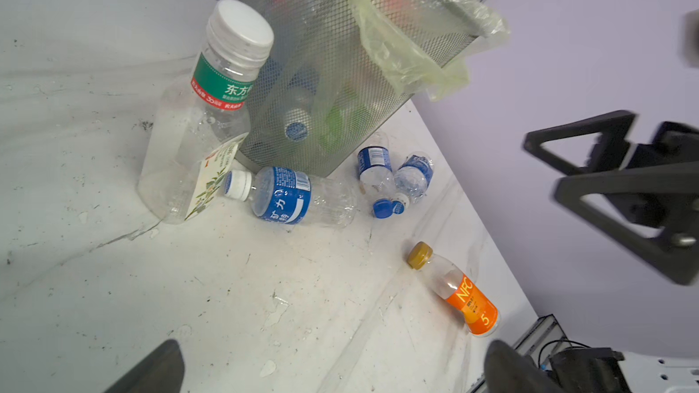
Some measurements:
depth from camera for the white-capped bottle at pixel (289, 196)
[centimeters] Format: JSON
Answer: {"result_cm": 33.5}
Which side would I find the white cap at pixel (239, 32) on relative to my fingers, left or right? Format: JSON
Answer: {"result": "left"}
left or right of the gripper, the white-capped bottle at pixel (289, 196)? Format: JSON
Answer: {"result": "left"}
Is the orange-labelled bottle at pixel (446, 279) located at the right of the gripper, in this picture? Format: JSON
Answer: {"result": true}
